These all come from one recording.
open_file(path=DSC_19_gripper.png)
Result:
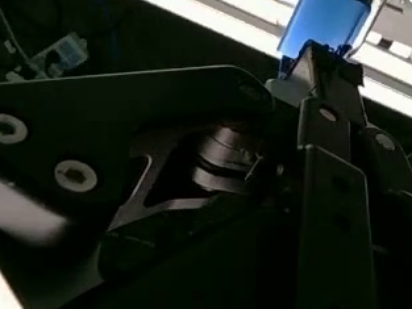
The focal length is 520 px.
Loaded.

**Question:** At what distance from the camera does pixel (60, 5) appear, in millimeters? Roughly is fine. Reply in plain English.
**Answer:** The camera is separated from pixel (60, 5) by 1197 millimeters.

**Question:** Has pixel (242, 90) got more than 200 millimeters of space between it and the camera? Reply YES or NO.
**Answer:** NO.

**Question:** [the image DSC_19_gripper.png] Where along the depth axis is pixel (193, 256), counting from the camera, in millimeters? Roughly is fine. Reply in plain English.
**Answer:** The range from the camera to pixel (193, 256) is 77 millimeters.

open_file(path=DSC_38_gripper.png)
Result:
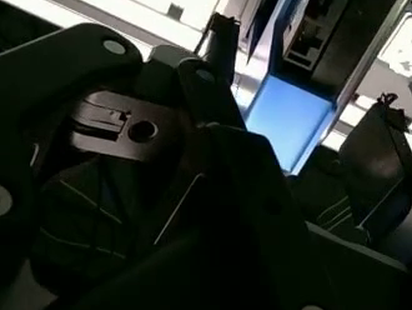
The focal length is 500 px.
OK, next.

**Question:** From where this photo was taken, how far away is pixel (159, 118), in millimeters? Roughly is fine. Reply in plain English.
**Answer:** The distance from the camera to pixel (159, 118) is 103 millimeters.

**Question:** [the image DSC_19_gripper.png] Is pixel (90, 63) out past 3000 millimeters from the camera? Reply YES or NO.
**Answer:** NO.

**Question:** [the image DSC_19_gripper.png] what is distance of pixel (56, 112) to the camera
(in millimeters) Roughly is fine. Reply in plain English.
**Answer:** The depth of pixel (56, 112) is 86 millimeters.

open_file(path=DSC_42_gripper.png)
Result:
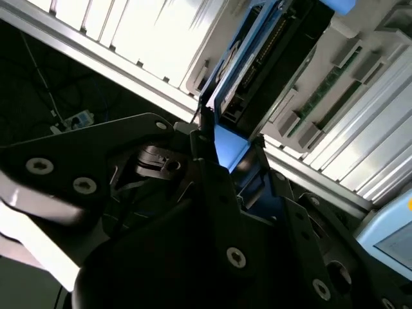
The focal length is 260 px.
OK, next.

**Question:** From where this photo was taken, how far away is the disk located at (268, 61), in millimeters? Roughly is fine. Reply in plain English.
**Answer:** The photo places the disk located at (268, 61) at a depth of 126 millimeters.

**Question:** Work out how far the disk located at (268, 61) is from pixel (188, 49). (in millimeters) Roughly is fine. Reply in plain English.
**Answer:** The 3D distance between the disk located at (268, 61) and pixel (188, 49) comes to 222 millimeters.

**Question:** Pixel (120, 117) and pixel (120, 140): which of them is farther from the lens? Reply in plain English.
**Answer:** Seen from the camera, of pixel (120, 117) and pixel (120, 140) the further one is pixel (120, 117).

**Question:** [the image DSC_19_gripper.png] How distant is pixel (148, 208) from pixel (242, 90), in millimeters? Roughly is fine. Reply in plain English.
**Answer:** A straight line from pixel (242, 90) to pixel (148, 208) would be 32 millimeters long.

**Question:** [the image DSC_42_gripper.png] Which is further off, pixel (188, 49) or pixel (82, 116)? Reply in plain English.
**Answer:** Of pixel (188, 49) and pixel (82, 116), the more distant from the viewpoint is pixel (82, 116).

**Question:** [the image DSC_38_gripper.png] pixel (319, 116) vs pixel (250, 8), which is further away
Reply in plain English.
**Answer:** Of pixel (319, 116) and pixel (250, 8), the more remote from the camera is pixel (250, 8).

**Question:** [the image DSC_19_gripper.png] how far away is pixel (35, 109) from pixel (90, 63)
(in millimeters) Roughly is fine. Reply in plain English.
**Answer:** From pixel (90, 63) to pixel (35, 109) it is 1225 millimeters.

